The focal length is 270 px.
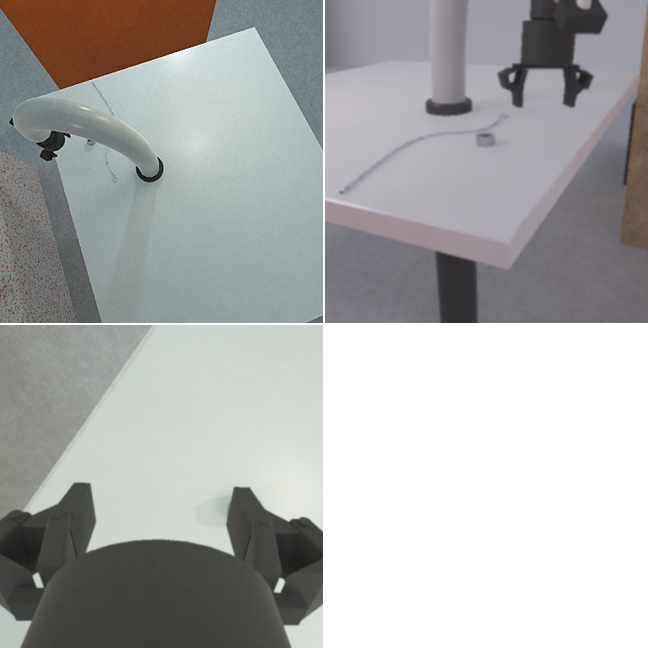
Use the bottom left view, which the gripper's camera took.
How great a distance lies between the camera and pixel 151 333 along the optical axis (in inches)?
5.66

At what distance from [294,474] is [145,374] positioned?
12.7 cm

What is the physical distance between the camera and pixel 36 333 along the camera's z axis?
2.354 feet

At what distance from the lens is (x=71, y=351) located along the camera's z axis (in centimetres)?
74.2

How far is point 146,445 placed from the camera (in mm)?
177

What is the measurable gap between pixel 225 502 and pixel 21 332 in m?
0.79

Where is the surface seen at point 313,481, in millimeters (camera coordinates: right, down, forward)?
(114, -3, 198)

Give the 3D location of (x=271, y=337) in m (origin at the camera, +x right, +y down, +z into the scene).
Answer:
(0.061, -0.083, 0.146)

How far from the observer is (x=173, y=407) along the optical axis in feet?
0.54

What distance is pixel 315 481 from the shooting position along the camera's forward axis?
197 mm

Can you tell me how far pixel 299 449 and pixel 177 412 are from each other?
89 millimetres

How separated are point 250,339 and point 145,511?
13.2 centimetres

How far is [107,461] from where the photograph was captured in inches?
7.17

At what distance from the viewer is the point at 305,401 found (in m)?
0.17

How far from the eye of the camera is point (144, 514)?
0.21m

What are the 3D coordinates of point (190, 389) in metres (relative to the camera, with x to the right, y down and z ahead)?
(0.017, -0.058, 0.159)
